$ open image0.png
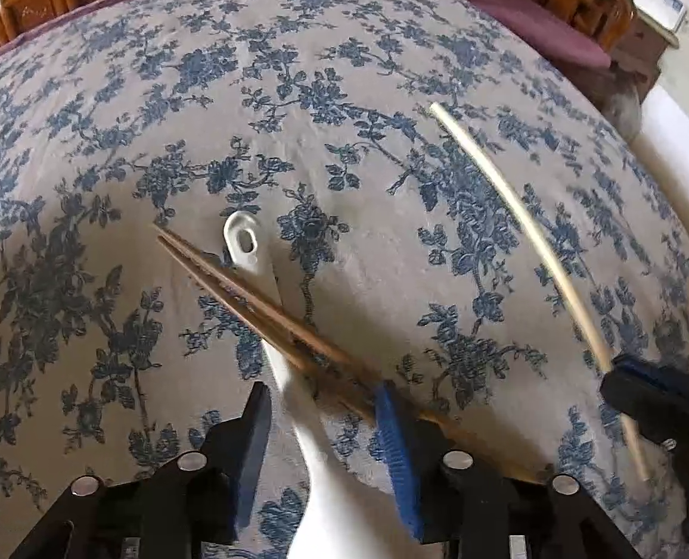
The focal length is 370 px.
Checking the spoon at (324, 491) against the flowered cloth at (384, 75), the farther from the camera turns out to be the flowered cloth.
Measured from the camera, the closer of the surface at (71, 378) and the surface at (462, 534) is the surface at (462, 534).
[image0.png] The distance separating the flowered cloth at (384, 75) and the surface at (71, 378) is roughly 26.9 cm.
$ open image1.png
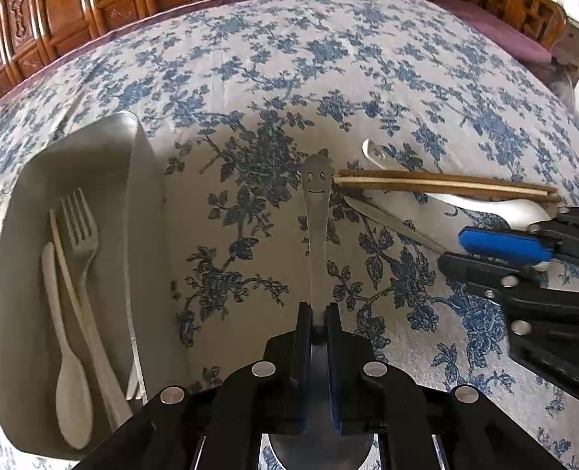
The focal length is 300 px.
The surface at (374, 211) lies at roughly 18.5 cm from the camera.
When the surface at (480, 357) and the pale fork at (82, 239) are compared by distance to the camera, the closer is the surface at (480, 357).
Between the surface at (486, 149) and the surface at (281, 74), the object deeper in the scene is the surface at (281, 74).
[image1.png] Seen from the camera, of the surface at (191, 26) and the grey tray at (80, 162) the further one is the surface at (191, 26).
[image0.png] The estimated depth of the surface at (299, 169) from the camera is 18.3 cm.
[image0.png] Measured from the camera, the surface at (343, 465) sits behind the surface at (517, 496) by 5.2 cm.
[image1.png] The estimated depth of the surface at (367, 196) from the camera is 19.1 cm.
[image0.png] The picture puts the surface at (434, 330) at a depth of 15.0 cm.
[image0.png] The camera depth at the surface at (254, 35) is 25.7 cm.
